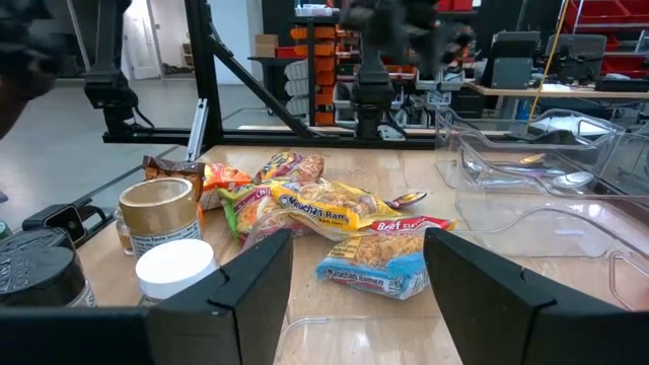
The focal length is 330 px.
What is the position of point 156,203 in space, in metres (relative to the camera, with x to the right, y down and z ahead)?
(-0.137, 0.016, 0.267)

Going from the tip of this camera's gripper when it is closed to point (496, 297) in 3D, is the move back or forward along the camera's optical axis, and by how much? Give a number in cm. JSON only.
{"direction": "back", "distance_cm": 4.1}

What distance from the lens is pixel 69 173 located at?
2373 mm

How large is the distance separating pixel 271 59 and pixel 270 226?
2711 millimetres

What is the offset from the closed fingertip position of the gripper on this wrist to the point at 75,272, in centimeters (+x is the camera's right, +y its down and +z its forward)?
(-17.4, 3.9, 10.5)

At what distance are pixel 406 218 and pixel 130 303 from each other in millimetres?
285

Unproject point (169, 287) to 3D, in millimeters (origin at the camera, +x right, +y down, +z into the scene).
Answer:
(-97, 65, 205)

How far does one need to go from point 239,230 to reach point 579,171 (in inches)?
21.58

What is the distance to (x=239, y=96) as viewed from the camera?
3954 mm

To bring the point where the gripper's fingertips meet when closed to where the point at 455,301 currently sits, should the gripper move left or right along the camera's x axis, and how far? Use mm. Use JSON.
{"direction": "right", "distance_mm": 24}

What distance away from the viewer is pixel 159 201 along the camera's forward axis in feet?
0.96

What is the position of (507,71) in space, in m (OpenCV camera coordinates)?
(1.233, -0.758, 2.199)

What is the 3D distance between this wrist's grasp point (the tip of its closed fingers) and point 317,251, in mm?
300

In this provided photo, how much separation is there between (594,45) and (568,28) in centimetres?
97.7

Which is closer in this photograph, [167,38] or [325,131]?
[325,131]

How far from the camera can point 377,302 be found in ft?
1.07

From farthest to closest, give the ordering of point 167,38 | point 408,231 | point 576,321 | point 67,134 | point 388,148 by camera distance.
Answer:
1. point 167,38
2. point 67,134
3. point 388,148
4. point 408,231
5. point 576,321

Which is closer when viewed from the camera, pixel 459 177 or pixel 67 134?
pixel 459 177

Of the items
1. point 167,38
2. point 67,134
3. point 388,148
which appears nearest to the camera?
point 388,148

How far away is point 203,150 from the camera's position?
742 millimetres

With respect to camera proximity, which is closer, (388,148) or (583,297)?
(583,297)

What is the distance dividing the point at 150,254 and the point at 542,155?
22.18 inches

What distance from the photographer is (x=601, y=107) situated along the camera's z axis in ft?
8.55

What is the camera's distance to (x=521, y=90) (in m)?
2.19

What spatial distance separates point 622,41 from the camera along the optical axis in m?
3.53

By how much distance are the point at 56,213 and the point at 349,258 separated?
0.34 meters

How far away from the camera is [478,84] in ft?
7.68
